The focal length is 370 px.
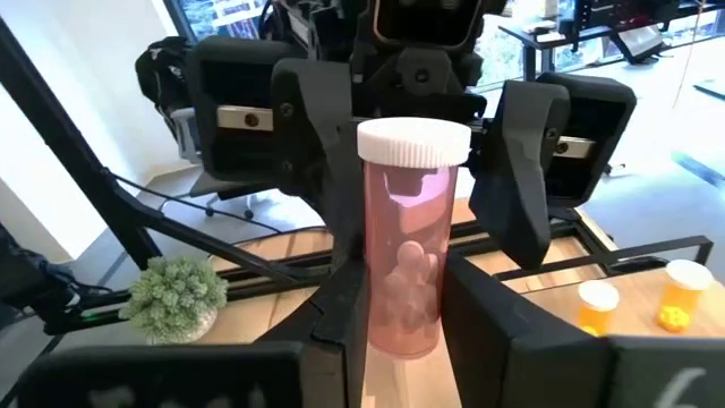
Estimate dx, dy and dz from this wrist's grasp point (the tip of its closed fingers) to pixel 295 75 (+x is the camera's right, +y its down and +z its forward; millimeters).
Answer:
(-38, -67, 28)

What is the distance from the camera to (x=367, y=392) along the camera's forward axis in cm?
47.6

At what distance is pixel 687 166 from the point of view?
6.700 ft

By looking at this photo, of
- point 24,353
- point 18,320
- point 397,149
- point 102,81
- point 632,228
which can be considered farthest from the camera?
point 102,81

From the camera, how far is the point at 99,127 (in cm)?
306.6

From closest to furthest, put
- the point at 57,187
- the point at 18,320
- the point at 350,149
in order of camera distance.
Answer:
the point at 350,149, the point at 18,320, the point at 57,187

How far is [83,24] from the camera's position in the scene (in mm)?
2784

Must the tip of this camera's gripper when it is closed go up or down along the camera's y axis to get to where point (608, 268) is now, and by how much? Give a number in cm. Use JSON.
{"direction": "down", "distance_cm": 4.7}

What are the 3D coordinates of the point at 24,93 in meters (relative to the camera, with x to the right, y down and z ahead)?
(-0.443, -0.142, 0.466)

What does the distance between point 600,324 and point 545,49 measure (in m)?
2.044

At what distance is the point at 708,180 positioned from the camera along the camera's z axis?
1.912m

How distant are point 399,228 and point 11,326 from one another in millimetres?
3105

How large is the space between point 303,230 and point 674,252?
648 millimetres

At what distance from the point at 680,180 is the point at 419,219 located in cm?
250.3

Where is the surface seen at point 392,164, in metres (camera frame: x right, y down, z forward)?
(0.005, -0.009, 0.083)

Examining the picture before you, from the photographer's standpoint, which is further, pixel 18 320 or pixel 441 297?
pixel 18 320

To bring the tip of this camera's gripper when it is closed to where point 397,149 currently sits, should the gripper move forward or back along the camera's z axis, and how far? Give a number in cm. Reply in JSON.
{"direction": "back", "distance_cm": 2.8}

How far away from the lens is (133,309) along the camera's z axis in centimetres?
54.8

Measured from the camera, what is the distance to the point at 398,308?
9.4 centimetres

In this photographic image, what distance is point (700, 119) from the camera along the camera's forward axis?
2.394m

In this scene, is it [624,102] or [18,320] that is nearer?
[624,102]

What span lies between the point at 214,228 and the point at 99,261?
33.66 inches

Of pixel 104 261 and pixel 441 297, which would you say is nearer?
pixel 441 297

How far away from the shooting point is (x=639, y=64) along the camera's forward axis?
3258 mm

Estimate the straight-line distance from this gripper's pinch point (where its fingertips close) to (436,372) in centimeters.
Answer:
42.8

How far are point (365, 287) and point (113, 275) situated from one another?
2835mm

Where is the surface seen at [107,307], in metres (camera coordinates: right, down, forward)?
(-0.528, 0.208, 0.731)
